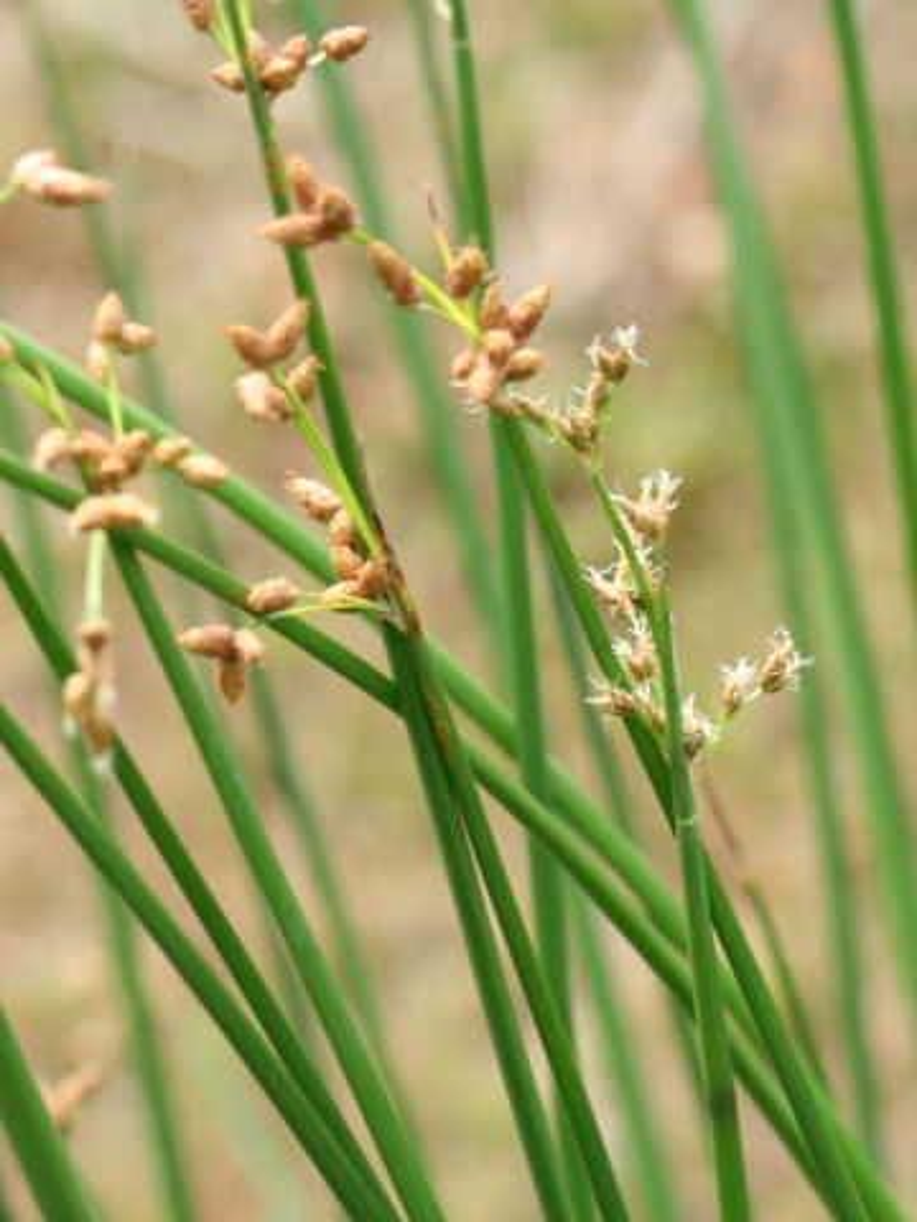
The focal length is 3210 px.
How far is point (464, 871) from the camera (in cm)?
36.4
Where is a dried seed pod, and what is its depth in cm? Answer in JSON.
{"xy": [113, 512], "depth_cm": 32.8}
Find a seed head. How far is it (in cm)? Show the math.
Location: (57, 182)
Opposite edges: (14, 166), (105, 197)
Size in the image = sqrt((105 - 14)**2 + (197 - 166)**2) = 96 px
Actual size ~ 1.0 cm
Distance = focal length * actual size / size in the image = 3210 * 1.0 / 96 = 33.4 cm
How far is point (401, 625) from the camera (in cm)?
35.1
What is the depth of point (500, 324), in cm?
34.1
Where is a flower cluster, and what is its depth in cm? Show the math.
Location: (92, 691)
Opposite edges: (92, 619), (100, 770)
Size in the image = sqrt((100 - 92)**2 + (770 - 619)**2) = 151 px
Actual size ~ 1.5 cm
Distance = focal length * actual size / size in the image = 3210 * 1.5 / 151 = 31.9 cm
